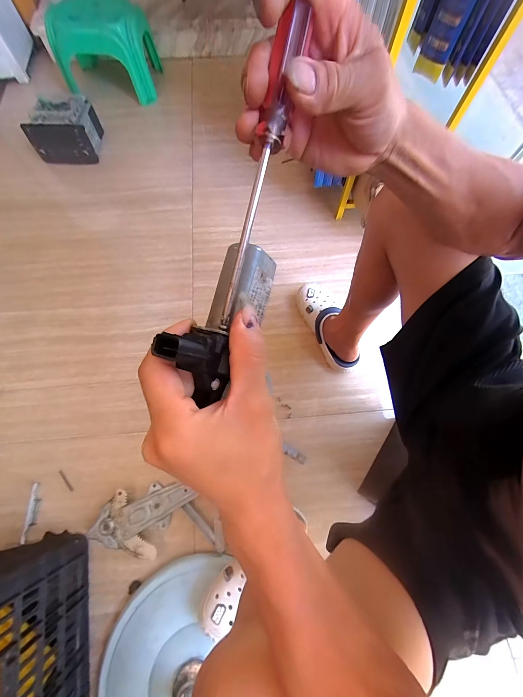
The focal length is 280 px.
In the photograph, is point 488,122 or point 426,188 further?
point 488,122

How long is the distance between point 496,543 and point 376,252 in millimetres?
417

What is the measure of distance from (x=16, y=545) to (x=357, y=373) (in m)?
0.902

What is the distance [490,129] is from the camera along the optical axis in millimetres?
804

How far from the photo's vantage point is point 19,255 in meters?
0.870

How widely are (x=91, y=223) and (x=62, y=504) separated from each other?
813 mm

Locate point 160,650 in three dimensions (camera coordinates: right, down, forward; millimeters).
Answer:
(-195, 585, 544)

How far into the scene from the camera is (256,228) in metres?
0.912

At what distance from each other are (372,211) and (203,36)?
1.047m

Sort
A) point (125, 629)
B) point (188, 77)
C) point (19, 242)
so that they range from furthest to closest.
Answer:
point (188, 77)
point (19, 242)
point (125, 629)

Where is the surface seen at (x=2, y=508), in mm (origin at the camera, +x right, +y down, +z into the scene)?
(-601, 372, 652)

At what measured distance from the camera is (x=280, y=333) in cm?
80.9

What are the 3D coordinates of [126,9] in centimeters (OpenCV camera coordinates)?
(-39.4, -98.8, 81.9)

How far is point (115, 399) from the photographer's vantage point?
0.741 metres

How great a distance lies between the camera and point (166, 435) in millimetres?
140

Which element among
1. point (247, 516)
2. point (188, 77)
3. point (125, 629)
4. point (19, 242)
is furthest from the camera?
point (188, 77)

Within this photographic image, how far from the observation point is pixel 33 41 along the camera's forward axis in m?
1.001

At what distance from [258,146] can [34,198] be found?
1097 millimetres

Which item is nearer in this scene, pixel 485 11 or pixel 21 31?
pixel 485 11

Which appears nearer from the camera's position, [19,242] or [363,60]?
[363,60]

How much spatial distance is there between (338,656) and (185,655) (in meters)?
0.585

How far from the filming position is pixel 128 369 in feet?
2.528

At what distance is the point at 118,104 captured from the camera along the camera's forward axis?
0.970 meters
